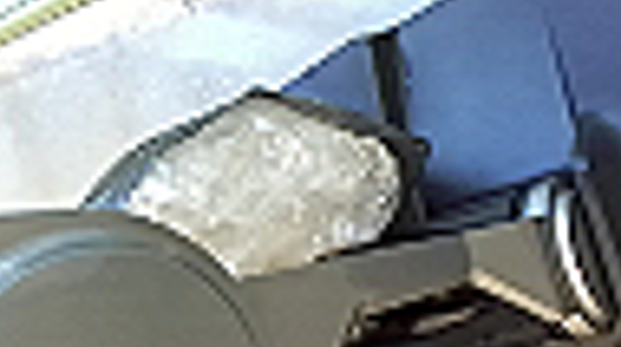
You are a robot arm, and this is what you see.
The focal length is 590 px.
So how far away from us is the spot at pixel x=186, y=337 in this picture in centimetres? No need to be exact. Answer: 18 cm
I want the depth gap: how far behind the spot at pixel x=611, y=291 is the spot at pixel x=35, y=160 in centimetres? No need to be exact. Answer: 146 cm
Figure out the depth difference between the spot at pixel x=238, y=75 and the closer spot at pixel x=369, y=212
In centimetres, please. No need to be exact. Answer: 73 cm
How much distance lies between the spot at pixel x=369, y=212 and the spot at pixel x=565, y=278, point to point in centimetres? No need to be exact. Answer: 15 cm
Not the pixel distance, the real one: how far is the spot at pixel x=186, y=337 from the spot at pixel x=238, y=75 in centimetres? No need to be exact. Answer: 105 cm
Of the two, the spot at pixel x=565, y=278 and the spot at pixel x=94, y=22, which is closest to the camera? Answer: The spot at pixel x=565, y=278
